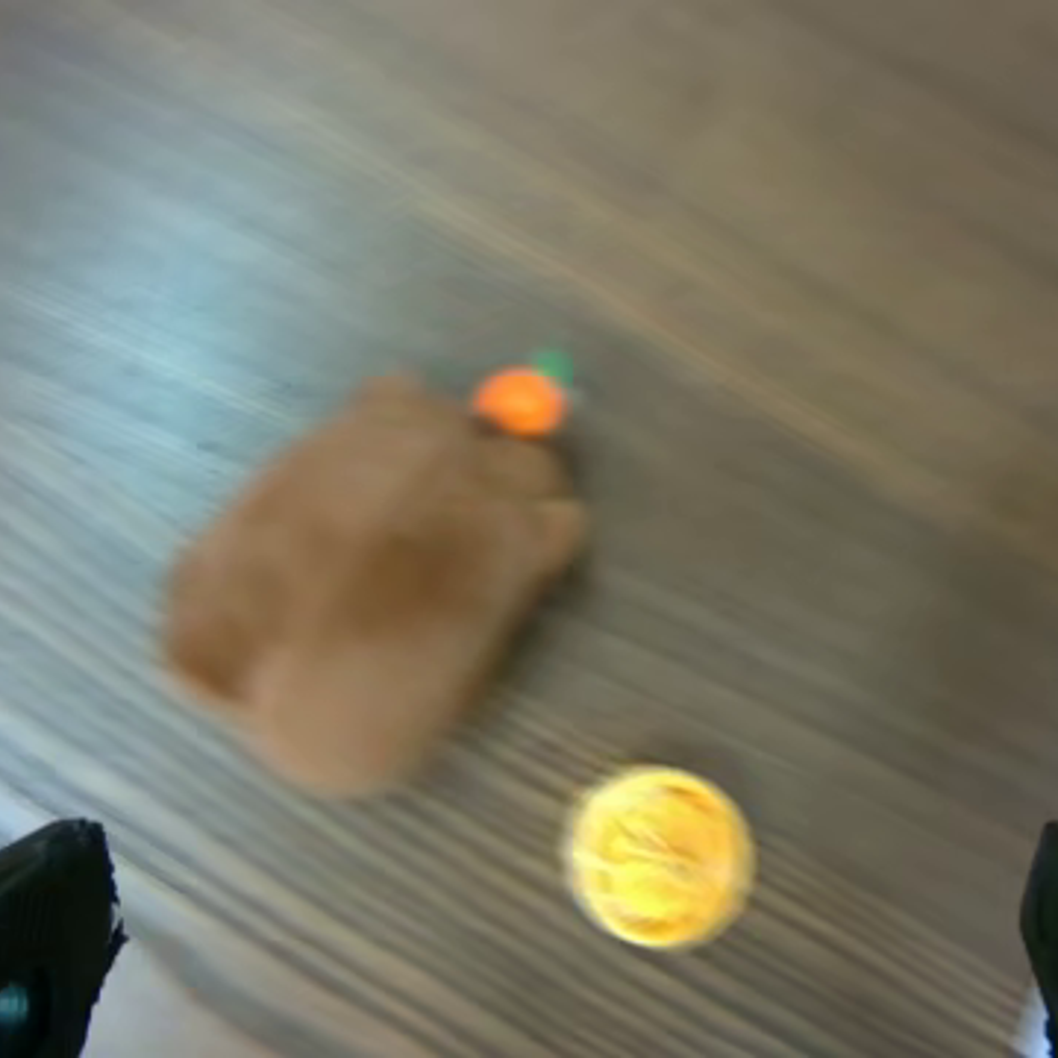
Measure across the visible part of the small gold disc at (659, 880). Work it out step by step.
True size ≈ 5.2 cm
Endpoints: (659, 765), (659, 947)
Size in pixels = 947 − 765 = 182 px
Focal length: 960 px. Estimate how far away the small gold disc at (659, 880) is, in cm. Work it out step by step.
Depth = focal length × true size / size in pixels = 960 × 5.2 / 182 = 27.4 cm
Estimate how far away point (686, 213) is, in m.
0.328
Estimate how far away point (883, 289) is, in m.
0.336
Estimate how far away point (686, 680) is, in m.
0.311
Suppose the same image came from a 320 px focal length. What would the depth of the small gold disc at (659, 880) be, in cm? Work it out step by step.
Depth = focal length × true size / size in pixels = 320 × 5.2 / 182 = 9.1 cm
